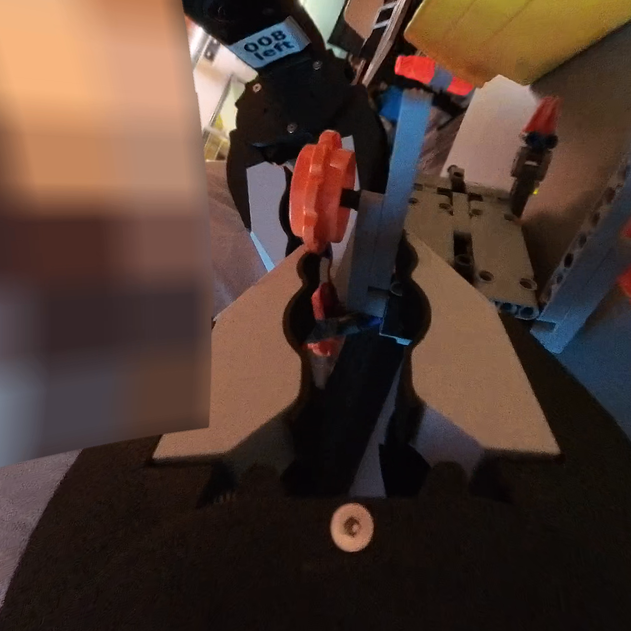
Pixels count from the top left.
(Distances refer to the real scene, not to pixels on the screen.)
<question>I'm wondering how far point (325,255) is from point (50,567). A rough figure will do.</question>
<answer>Roughly 15 cm.</answer>
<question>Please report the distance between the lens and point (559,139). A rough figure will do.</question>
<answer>Roughly 18 cm.</answer>
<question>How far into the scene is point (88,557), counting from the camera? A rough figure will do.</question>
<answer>Roughly 6 cm.</answer>
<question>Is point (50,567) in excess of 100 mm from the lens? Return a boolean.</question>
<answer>False</answer>
